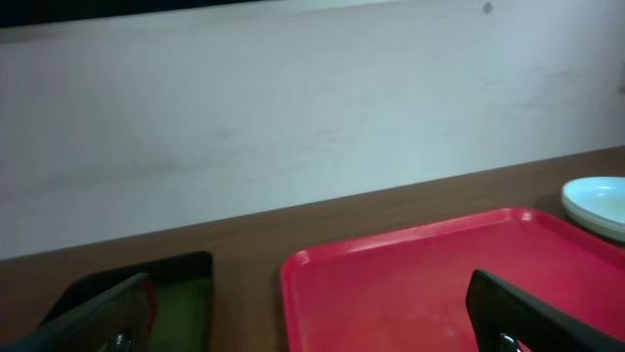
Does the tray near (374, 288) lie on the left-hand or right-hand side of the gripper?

right

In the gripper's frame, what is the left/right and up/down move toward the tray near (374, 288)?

right by 78 millimeters / down by 230 millimeters

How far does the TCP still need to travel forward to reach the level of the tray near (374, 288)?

about 226 millimeters

